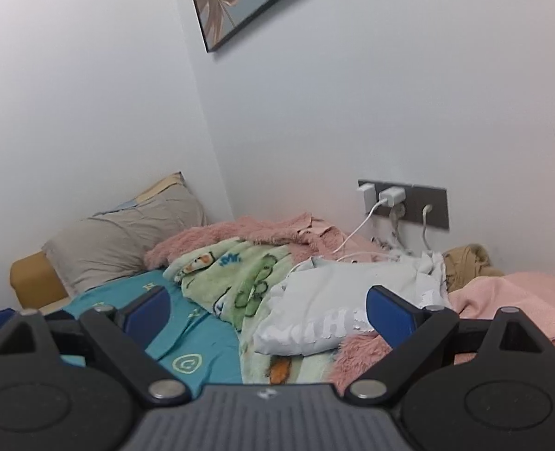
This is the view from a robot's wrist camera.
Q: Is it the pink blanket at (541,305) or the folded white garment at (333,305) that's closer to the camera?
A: The pink blanket
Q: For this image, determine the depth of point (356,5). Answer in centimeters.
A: 60.8 centimeters
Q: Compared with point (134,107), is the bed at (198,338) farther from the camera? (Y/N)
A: N
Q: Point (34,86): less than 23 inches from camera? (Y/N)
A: N
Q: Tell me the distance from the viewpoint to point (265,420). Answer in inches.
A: 2.0 inches
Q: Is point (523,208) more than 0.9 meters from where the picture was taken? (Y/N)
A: N
